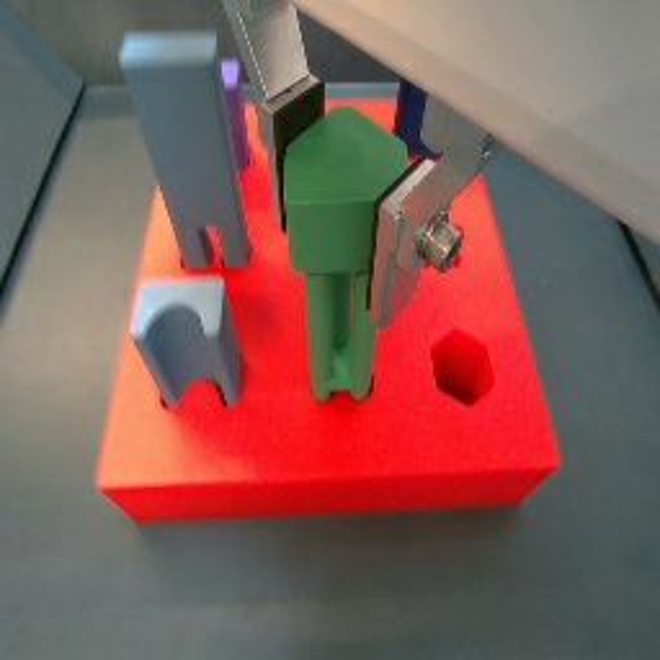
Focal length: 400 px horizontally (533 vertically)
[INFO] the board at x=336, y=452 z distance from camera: 20.0 centimetres.
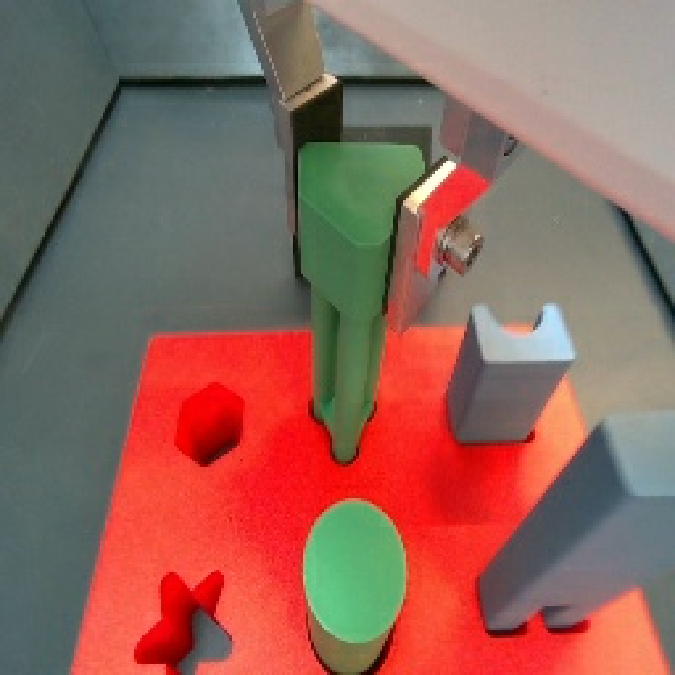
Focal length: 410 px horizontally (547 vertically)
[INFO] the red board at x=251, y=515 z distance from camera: 18.6 centimetres.
